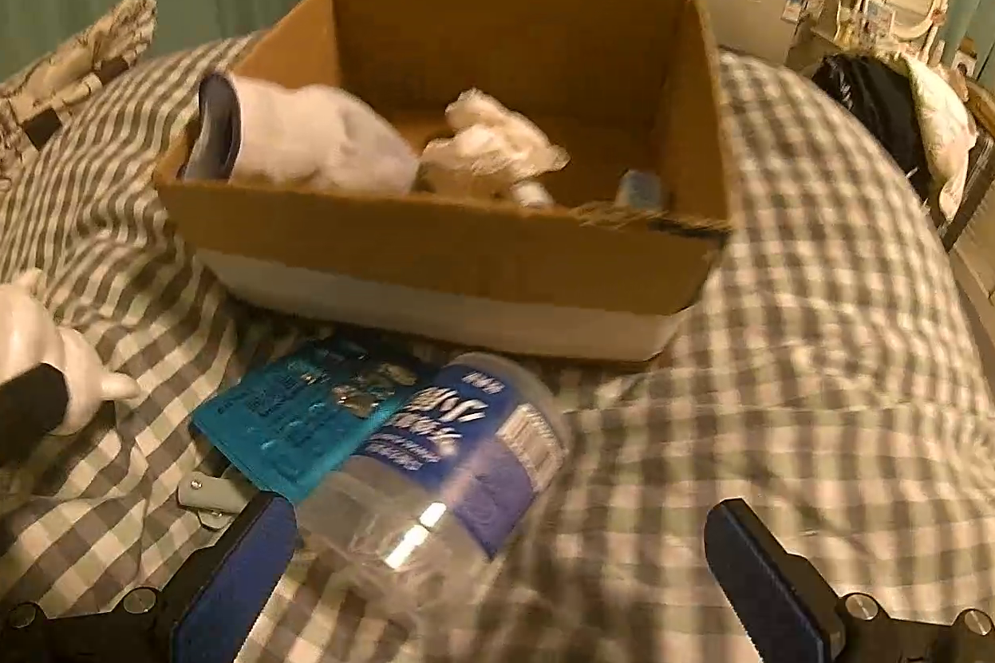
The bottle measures 5.3 cm across.
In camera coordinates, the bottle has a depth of 13.2 cm.
